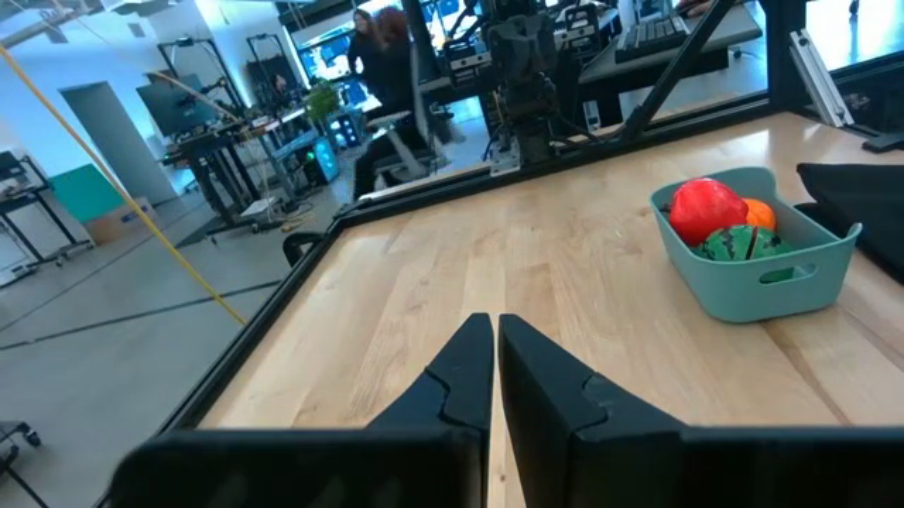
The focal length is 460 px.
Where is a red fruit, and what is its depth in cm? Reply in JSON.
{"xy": [705, 208], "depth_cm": 36.1}
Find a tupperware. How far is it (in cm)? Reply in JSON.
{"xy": [771, 273], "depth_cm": 31.0}
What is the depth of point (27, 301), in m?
4.771
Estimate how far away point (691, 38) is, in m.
0.673
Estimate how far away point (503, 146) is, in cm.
86.8
